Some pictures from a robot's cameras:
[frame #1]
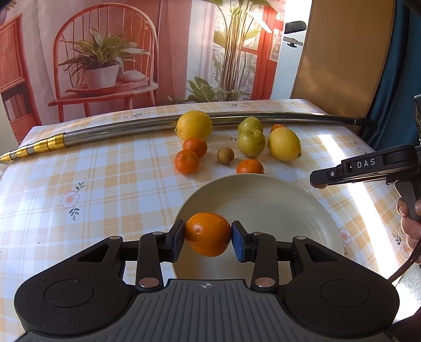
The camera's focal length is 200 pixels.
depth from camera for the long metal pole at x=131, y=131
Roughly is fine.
0.34 metres

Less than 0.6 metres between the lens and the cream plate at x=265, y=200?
yep

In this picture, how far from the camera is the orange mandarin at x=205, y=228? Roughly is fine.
0.13 metres

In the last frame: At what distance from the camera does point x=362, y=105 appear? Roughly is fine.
0.52 metres

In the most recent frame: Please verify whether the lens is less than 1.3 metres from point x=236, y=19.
yep

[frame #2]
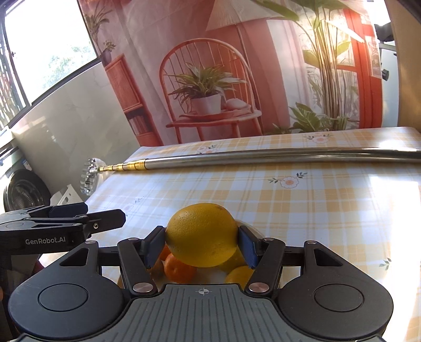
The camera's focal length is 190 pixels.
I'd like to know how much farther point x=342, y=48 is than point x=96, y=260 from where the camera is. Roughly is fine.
0.32 metres

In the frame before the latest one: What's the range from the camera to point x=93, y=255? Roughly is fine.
0.08 metres

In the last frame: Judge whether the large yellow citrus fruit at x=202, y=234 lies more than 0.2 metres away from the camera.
nope

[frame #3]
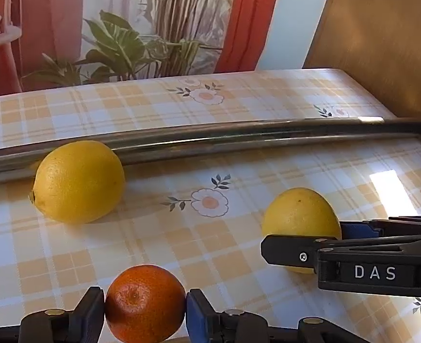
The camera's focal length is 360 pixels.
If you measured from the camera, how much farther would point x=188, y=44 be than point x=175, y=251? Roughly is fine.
0.45 metres

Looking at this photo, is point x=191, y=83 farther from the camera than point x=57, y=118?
yep

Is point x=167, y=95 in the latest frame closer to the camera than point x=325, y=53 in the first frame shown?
yep

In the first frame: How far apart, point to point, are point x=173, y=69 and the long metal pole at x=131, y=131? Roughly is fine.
0.46 metres

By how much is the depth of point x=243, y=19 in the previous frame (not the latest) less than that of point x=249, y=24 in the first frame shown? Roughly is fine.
0.09 metres

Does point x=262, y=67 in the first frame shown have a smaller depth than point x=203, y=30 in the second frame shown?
nope

